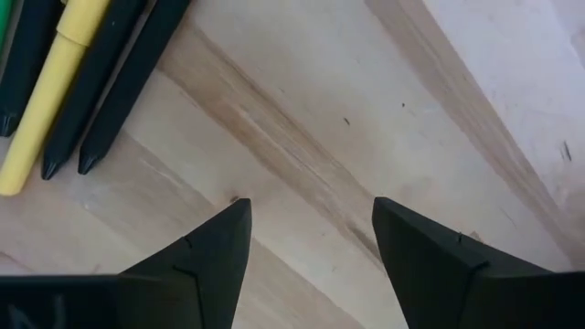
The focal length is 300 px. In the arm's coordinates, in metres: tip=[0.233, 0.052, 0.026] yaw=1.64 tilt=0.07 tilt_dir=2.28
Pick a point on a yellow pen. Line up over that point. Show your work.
Yellow pen: pixel (50, 96)
Where the gripper would land: (308, 176)
Error right in the image ≈ -0.104 m
Error up in the image ≈ 0.040 m
Image right, in the arm's axes = (cos(yaw), sin(yaw)) = (cos(1.64), sin(1.64)) = (-0.069, 0.998)
Image up, in the arm's axes = (-sin(yaw), cos(yaw)) = (-0.998, -0.069)
Move = error right × image right + error up × image up = -0.104 × (-0.069, 0.998) + 0.040 × (-0.998, -0.069) = (-0.033, -0.107) m
New position = tip + move = (0.233, 0.052) + (-0.033, -0.107) = (0.200, -0.055) m
Distance to move = √((-0.033)² + (-0.107)²) = 0.112 m
Lined up before moving (within 0.02 m)? 0.112 ≥ 0.02, so no
